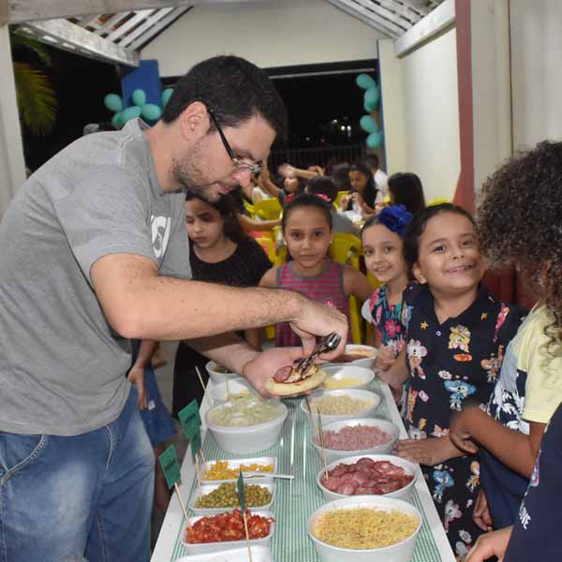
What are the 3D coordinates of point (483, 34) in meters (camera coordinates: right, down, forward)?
(1.13, -1.37, 3.76)

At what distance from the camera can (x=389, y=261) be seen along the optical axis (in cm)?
281

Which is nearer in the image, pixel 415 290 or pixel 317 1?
pixel 415 290

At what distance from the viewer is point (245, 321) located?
132 cm

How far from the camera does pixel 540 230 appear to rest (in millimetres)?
1117

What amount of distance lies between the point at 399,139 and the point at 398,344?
26.8ft

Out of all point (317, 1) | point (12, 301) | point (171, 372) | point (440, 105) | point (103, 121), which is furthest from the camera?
point (103, 121)

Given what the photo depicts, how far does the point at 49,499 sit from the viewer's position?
151 centimetres

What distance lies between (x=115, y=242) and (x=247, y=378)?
2.31 feet

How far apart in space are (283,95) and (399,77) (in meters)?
4.13

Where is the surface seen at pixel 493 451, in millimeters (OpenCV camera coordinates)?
(490, 395, 1566)

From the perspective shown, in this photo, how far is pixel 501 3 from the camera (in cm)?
365

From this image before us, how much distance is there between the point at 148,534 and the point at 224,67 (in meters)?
1.29

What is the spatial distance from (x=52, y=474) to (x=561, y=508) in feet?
3.74

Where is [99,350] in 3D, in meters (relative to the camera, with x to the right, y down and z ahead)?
(-0.43, 0.17, 1.60)

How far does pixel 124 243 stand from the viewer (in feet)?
3.96

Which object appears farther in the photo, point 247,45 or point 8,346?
point 247,45

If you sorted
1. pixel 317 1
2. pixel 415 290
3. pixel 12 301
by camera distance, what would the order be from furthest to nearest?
pixel 317 1 → pixel 415 290 → pixel 12 301

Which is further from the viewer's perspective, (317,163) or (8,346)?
(317,163)

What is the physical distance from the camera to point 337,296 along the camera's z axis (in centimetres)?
313

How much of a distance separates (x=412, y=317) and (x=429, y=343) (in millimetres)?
122

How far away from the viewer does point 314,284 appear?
10.3ft

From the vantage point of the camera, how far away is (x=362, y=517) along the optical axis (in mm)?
1363
